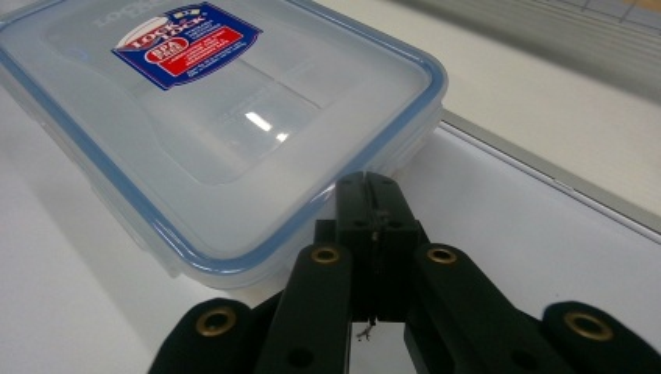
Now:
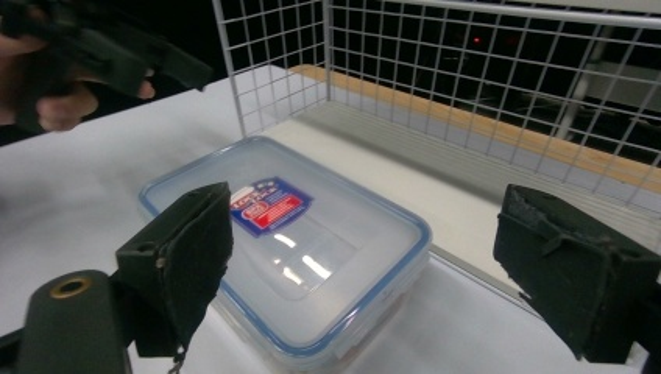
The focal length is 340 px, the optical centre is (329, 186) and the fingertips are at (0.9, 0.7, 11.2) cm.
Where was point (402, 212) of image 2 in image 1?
[401, 48]
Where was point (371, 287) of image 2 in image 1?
[349, 160]
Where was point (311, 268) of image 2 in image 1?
[251, 132]
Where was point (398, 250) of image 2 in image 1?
[393, 103]
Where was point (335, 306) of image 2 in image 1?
[288, 191]
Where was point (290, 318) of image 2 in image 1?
[213, 213]
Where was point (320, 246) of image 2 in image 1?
[267, 101]
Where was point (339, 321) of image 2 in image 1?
[293, 215]
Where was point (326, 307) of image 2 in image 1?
[273, 194]
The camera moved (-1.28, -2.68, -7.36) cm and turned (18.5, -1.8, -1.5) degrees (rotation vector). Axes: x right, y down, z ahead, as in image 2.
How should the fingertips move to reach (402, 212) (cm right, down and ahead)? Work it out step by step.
In image 1: (401, 48)
Lens distortion: small
With the camera's turn undone = (401, 48) rotated by (-18.5, 1.8, 1.5) degrees = (409, 166)
Shift in y = 166 - 212 = -46 px
Pixels from centre = 166 - 186 = -20 px
Depth = (focal length · move down - pixels from centre · move ahead) / shift = (340 · (-2.68) - (-20) · (-7.36)) / (-46) = (-911.2 - 147.2) / (-46) = -1058.4 / (-46) = 23.0 cm
Right of the camera = (x - centre x) · depth / focal length = (402 - 329) · 23.0 / 340 = 4.9 cm
Down from the camera = (y - centre y) · depth / focal length = (212 - 186) · 23.0 / 340 = 1.8 cm
Offset = (right, down, depth) - fingertips = (4.9, 1.8, 23.0) - (0.9, 0.7, 11.2) = (4.0, 1.1, 11.8) cm
Between the fingers? no
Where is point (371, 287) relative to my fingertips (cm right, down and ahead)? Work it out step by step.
In image 1: (349, 160)
Lens distortion: small
With the camera's turn undone = (349, 160) rotated by (-18.5, 1.8, 1.5) degrees = (360, 272)
Shift in y = 272 - 287 = -15 px
Pixels from centre = 272 - 186 = 86 px
Depth = (focal length · move down - pixels from centre · move ahead) / shift = (340 · (-2.68) - 86 · (-7.36)) / (-15) = (-911.2 - (-632.96)) / (-15) = -278.24 / (-15) = 18.5 cm
Right of the camera = (x - centre x) · depth / focal length = (371 - 329) · 18.5 / 340 = 2.3 cm
Down from the camera = (y - centre y) · depth / focal length = (287 - 186) · 18.5 / 340 = 5.5 cm
Offset = (right, down, depth) - fingertips = (2.3, 5.5, 18.5) - (0.9, 0.7, 11.2) = (1.4, 4.8, 7.3) cm
Between the fingers? no
